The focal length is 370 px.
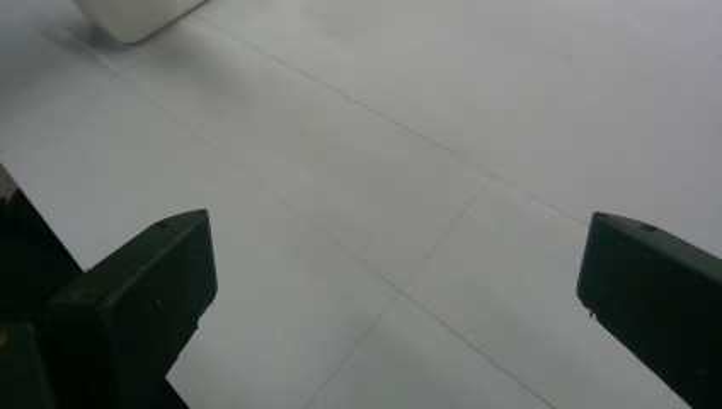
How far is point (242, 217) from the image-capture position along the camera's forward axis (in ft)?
0.76

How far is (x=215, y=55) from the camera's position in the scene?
12.42 inches

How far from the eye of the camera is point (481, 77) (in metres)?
0.27

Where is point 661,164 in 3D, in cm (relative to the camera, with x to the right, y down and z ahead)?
(17.8, -2.3, 21.6)

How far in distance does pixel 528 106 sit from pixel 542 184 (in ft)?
0.21

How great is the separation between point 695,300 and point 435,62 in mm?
251

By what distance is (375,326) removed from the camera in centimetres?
18.9

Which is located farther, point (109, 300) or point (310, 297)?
point (310, 297)

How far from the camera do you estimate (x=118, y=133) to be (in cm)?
28.0

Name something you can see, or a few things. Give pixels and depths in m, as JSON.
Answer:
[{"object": "white bin", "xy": [135, 17], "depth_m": 0.316}]

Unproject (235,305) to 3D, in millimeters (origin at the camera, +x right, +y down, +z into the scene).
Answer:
(-68, 56, 203)

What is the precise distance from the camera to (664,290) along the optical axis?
0.07m

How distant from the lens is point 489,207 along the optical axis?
215mm

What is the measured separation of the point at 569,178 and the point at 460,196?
0.07 meters

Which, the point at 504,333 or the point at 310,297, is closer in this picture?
the point at 504,333

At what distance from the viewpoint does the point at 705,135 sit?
0.22 meters

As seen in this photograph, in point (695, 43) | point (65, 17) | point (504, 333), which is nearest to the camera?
point (504, 333)

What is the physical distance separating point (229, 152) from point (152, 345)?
209 millimetres
